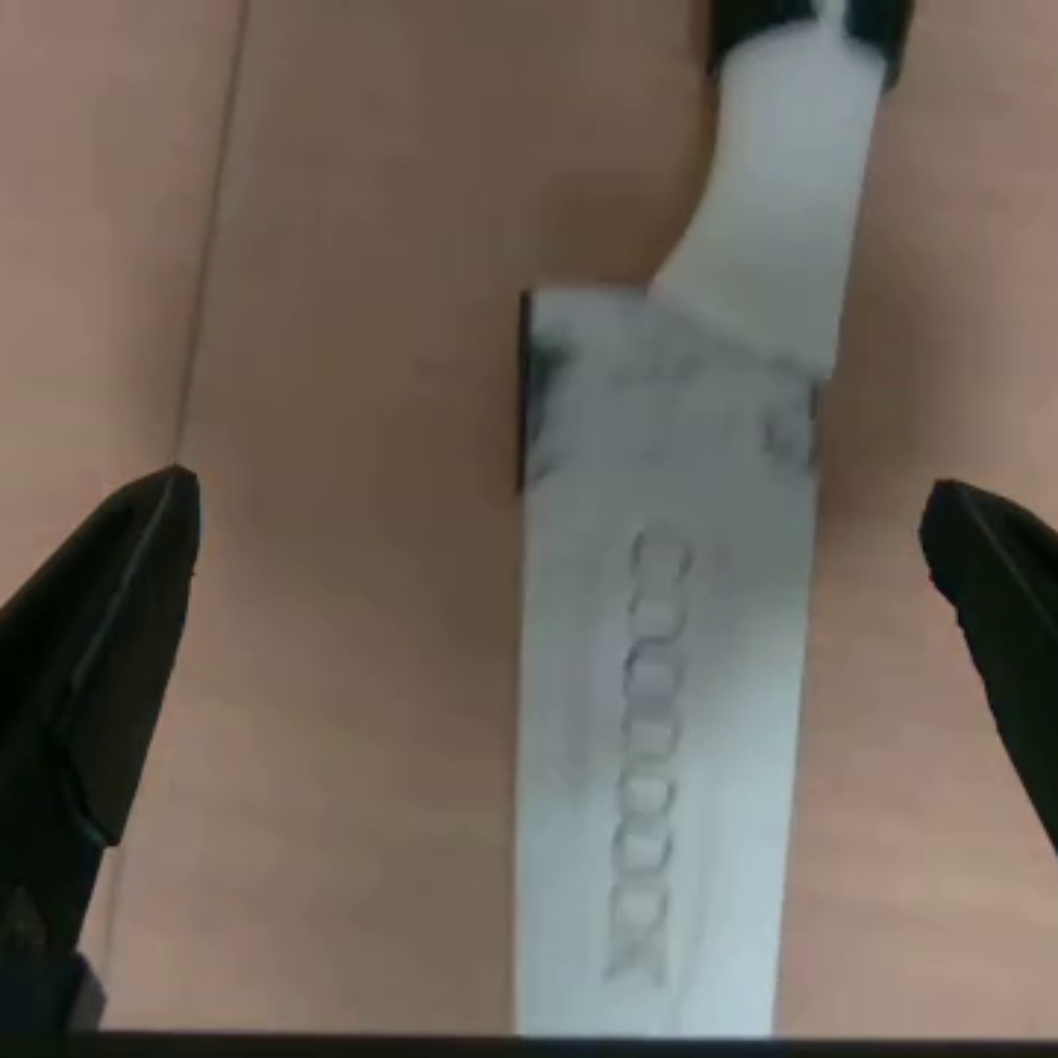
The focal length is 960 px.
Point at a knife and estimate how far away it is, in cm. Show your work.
Position in the image: (674, 368)
Edges: (525, 491), (816, 531)
Size in pixels = sqrt((816 - 525)**2 + (531 - 491)**2) = 294 px
True size ~ 4.8 cm
Depth = focal length * true size / size in pixels = 960 * 4.8 / 294 = 15.7 cm
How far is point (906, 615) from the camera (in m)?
0.165
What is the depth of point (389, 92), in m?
0.165
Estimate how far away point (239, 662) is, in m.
0.166
